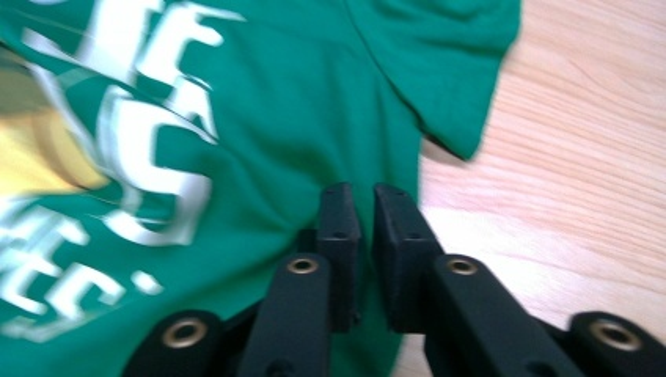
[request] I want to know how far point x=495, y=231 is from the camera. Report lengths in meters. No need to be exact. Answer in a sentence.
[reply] The depth of point x=495, y=231 is 0.12 meters.
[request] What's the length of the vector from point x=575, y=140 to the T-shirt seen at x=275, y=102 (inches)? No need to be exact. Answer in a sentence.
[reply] Point x=575, y=140 and the T-shirt seen at x=275, y=102 sit about 5 inches from each other.
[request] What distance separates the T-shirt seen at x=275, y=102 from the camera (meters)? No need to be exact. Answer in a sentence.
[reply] The depth of the T-shirt seen at x=275, y=102 is 0.12 meters.
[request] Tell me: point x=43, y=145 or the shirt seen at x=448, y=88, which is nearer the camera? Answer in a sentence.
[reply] When point x=43, y=145 and the shirt seen at x=448, y=88 are compared by distance to the camera, the closer is point x=43, y=145.
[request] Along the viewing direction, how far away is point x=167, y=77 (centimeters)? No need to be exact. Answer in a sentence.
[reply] Relative to the camera, point x=167, y=77 sits at a depth of 13 centimeters.
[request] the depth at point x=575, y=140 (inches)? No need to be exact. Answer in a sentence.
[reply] From the viewpoint of this photo, point x=575, y=140 is 6 inches away.
